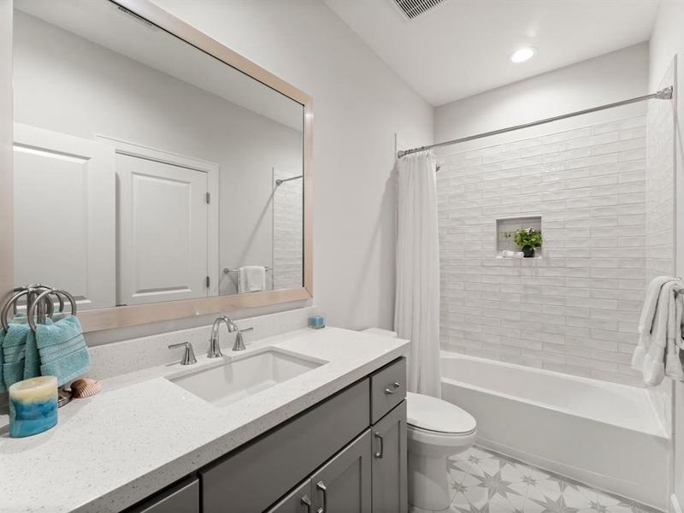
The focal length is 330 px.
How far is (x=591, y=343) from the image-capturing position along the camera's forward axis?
7.96 ft

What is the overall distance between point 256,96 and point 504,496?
2.40 metres

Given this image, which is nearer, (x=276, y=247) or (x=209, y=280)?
(x=209, y=280)

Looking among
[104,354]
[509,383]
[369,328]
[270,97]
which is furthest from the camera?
[509,383]

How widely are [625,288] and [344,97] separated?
2.35m

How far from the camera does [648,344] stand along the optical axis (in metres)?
1.42

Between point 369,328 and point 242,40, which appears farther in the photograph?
point 369,328

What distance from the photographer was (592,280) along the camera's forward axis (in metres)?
2.44

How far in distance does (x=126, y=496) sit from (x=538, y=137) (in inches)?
126

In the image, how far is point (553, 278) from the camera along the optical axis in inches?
102

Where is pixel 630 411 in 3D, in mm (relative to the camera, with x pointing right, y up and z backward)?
(1826, -983, -2094)

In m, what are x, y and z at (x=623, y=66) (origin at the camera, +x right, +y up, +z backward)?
(2.03, 1.37, -2.39)

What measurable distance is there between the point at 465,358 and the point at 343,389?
2128 mm

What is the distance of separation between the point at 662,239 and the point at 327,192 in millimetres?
1890

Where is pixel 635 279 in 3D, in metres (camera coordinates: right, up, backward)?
(2.04, -0.16, -2.30)

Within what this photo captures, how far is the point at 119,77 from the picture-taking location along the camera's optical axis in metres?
1.05

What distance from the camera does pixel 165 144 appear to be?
1.17 m

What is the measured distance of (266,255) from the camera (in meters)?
1.54

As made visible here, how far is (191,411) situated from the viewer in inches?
31.1

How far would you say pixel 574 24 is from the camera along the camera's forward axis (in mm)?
2105

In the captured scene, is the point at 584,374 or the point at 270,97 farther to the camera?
the point at 584,374

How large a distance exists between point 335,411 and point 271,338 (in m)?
0.56

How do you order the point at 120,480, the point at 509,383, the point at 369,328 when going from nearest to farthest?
the point at 120,480 < the point at 369,328 < the point at 509,383
